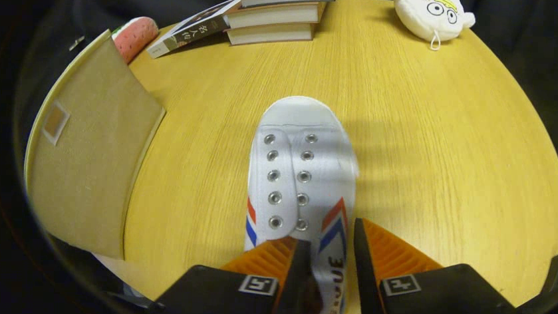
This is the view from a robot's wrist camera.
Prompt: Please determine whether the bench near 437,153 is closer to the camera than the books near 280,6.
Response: yes

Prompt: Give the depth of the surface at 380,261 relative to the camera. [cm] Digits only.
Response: 9

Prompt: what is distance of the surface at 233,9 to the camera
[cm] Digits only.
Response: 30

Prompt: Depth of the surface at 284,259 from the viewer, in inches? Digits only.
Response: 4

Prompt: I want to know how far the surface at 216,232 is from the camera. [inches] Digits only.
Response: 8

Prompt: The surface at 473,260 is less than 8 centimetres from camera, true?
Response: no

